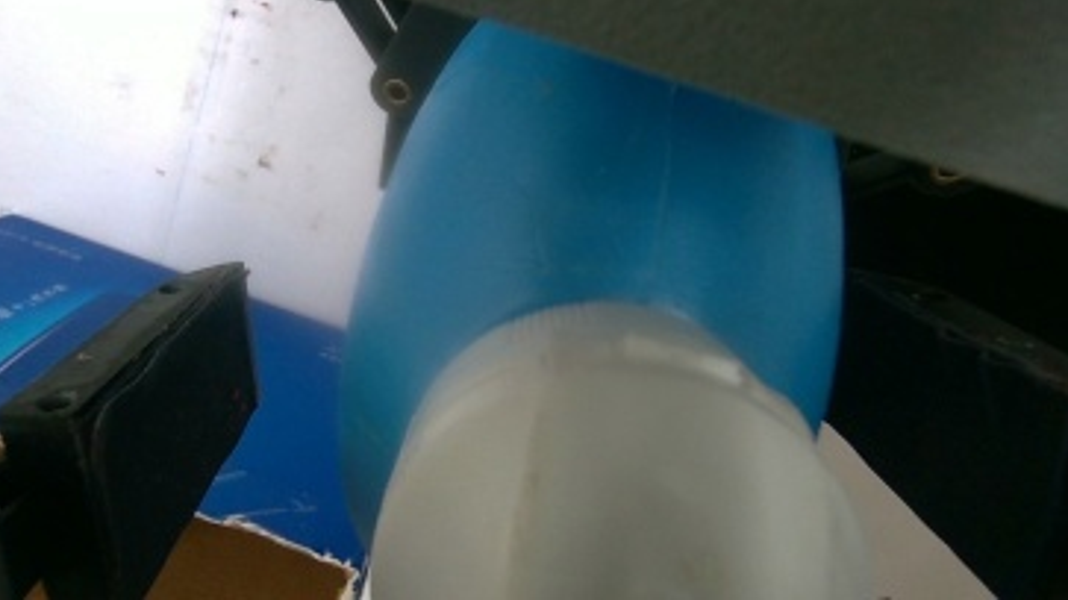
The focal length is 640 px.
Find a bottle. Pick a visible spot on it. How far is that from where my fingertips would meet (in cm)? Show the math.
Where the fingertips would meet: pixel (525, 290), depth ≈ 11.4 cm
Bottle: pixel (589, 351), depth ≈ 5.7 cm
Ahead = object depth − fingertip depth = 5.7 − 11.4 = -5.7 cm
Right of the fingertips ≈ 0.1 cm
Down from the fingertips ≈ 0.2 cm
Total distance = √(ahead² + right² + down²) = √((-5.7)² + 0.1² + 0.2²) = 5.7 cm
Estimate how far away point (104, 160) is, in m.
0.344
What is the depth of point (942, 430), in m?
0.075
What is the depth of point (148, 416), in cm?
7.1
